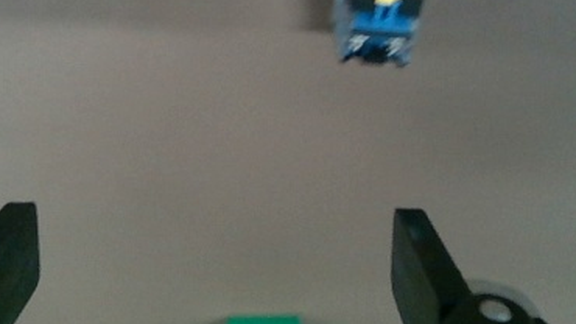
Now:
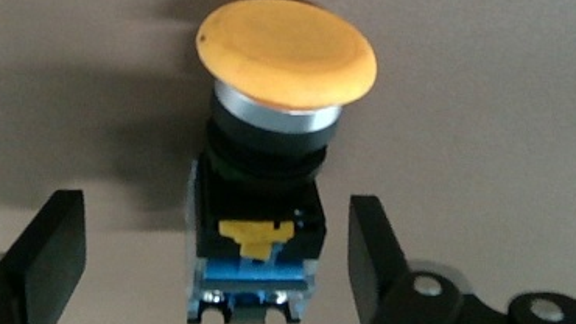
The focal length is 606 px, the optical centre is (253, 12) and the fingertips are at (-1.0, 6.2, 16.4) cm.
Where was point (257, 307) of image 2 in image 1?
[381, 54]
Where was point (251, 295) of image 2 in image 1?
[378, 44]
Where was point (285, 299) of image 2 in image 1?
[398, 49]
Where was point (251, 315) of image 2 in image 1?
[381, 57]
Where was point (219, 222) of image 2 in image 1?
out of view
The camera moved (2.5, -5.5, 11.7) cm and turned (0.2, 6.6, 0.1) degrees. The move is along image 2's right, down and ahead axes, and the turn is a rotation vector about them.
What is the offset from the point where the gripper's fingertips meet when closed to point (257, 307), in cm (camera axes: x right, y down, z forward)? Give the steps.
Match in image 1: (381, 54)
Lens distortion: small
Corrected for the turn = (381, 54) rotated by (-0.2, -6.6, -0.1) degrees = (310, 55)
Shift in y = 55 − 307 = -252 px
Pixels from centre = 55 − 12 = 43 px
Depth = (focal length × move down − pixels from centre × move ahead) / shift = (606 × (-5.5) − 43 × 11.7) / (-252) = (-3333 − 503.1) / (-252) = -3836.1 / (-252) = 15.2 cm
Right of the camera = (x − centre x) × depth / focal length = (257 − 253) × 15.2 / 606 = 0.1 cm
Down from the camera = (y − centre y) × depth / focal length = (307 − 12) × 15.2 / 606 = 7.4 cm
Offset = (right, down, depth) − fingertips = (0.1, 7.4, 15.2) − (-1.0, 6.2, 16.4) = (1.1, 1.2, -1.2) cm
Between the fingers? maybe
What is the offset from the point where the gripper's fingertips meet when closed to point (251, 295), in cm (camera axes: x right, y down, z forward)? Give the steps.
Match in image 1: (378, 44)
Lens distortion: small
Corrected for the turn = (378, 44) rotated by (-0.2, -6.6, -0.1) degrees = (307, 45)
Shift in y = 45 − 295 = -250 px
Pixels from centre = 45 − 12 = 33 px
Depth = (focal length × move down − pixels from centre × move ahead) / shift = (606 × (-5.5) − 33 × 11.7) / (-250) = (-3333 − 386.1) / (-250) = -3719.1 / (-250) = 14.9 cm
Right of the camera = (x − centre x) × depth / focal length = (251 − 253) × 14.9 / 606 = 0.0 cm
Down from the camera = (y − centre y) × depth / focal length = (295 − 12) × 14.9 / 606 = 7.0 cm
Offset = (right, down, depth) − fingertips = (0.0, 7.0, 14.9) − (-1.0, 6.2, 16.4) = (1.0, 0.8, -1.5) cm
Between the fingers? yes
